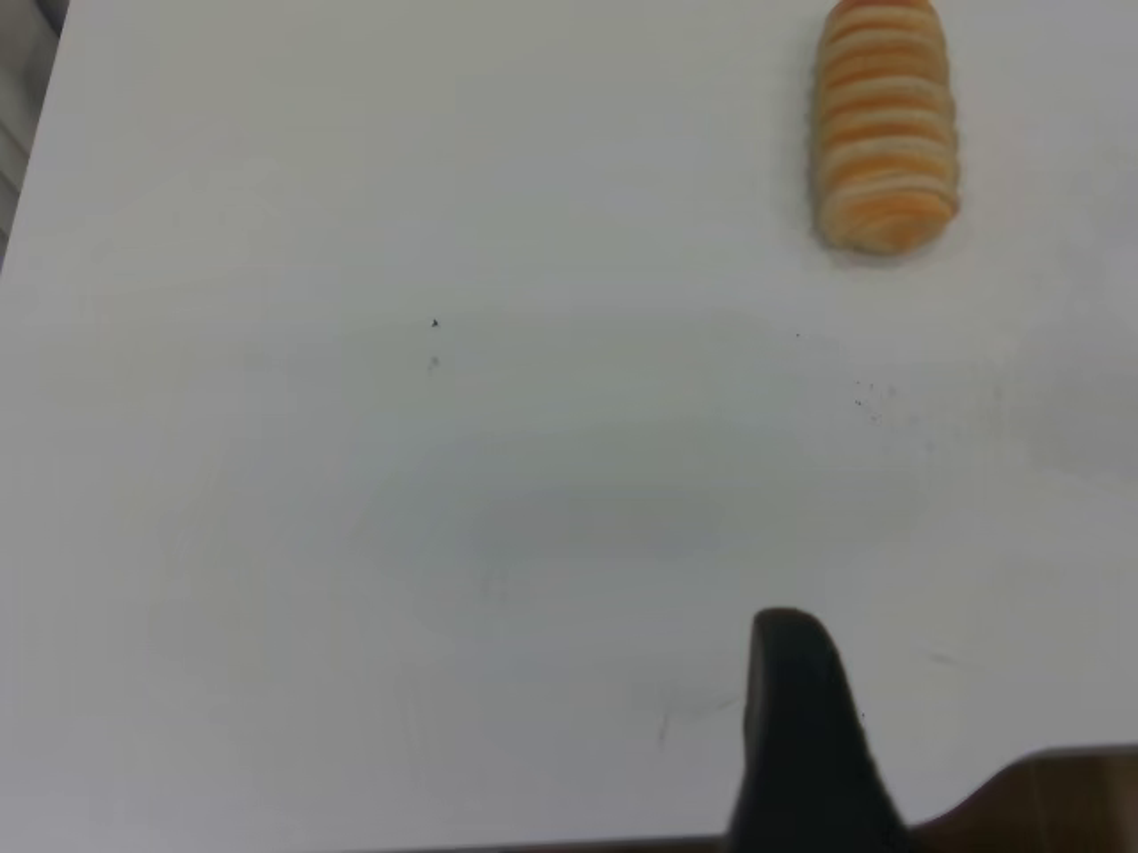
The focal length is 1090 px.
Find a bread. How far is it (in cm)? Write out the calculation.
Pixel: (886, 169)
Endpoints: (813, 127), (953, 127)
Size in the image = 953 - 813 = 140 px
Actual size ≈ 6.2 cm
Distance from the camera = focal length × actual size / size in the image = 1090 × 6.2 / 140 = 48.3 cm
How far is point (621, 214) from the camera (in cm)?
51.8
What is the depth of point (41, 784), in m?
0.41
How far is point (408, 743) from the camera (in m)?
0.41
